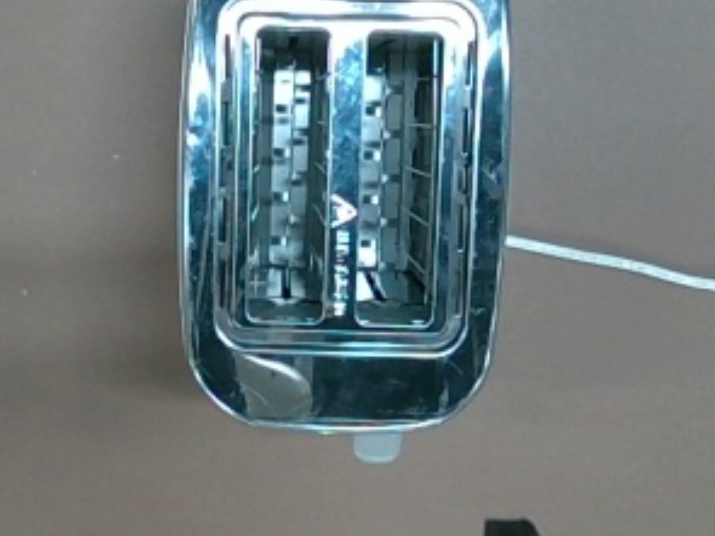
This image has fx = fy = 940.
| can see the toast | NO. |
| range to pixel (389, 59) | 460 mm. |
